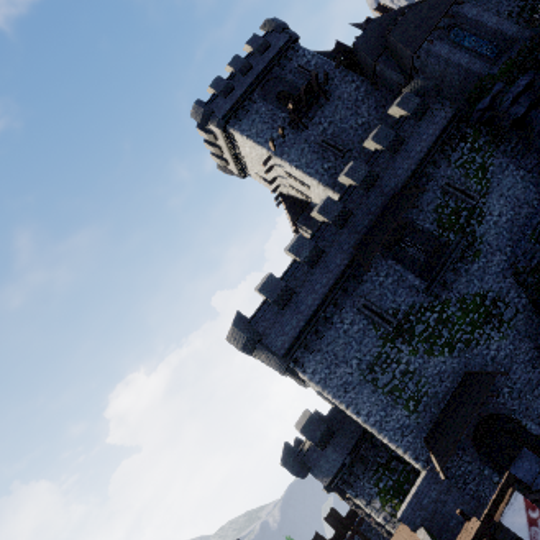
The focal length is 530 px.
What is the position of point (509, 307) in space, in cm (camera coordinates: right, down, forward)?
(1352, 187, 3030)

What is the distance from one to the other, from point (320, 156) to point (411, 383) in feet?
60.4

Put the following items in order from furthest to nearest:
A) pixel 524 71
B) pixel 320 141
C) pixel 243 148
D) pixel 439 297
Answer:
pixel 243 148
pixel 320 141
pixel 524 71
pixel 439 297

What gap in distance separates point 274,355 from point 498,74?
2295cm

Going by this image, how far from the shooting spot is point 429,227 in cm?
3180

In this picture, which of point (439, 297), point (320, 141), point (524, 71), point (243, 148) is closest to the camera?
point (439, 297)

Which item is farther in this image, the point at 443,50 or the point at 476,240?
the point at 443,50

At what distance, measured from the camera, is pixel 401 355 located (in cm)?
3052

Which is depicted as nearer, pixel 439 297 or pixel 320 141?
pixel 439 297

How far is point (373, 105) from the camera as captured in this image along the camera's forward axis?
40581 mm

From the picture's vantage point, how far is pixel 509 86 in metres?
32.4

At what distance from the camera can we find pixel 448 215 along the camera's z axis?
1259 inches

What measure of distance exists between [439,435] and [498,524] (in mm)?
4525

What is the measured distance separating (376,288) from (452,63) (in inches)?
652

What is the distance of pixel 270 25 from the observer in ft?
141

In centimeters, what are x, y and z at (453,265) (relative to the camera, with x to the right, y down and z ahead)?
(1084, -53, 3126)

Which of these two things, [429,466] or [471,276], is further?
[471,276]

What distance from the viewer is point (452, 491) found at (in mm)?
28559

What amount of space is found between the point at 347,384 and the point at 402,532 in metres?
8.39

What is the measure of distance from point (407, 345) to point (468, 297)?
4.48 metres

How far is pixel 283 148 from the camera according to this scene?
4076 cm

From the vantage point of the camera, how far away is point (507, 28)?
34152 mm

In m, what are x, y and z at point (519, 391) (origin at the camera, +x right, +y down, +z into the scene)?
(13.28, 6.17, 29.26)
